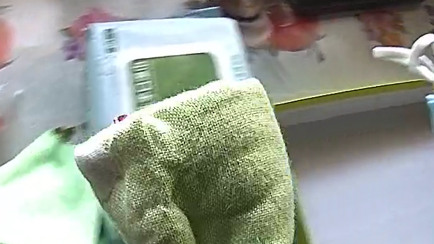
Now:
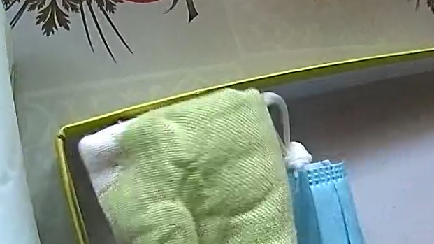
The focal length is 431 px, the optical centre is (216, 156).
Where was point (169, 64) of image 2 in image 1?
[311, 87]
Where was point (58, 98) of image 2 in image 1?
hidden
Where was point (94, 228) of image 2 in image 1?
hidden
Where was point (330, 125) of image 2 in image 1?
[405, 124]
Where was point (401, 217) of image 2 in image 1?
out of view
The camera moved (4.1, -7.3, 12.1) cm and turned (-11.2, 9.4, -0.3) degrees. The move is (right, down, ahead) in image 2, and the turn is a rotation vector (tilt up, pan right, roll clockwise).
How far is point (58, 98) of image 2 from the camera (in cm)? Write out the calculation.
In image 1: hidden, so can't triangulate
Depth ≈ 16.6 cm
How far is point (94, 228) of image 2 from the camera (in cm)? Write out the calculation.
In image 1: hidden, so can't triangulate
Depth ≈ 15.3 cm
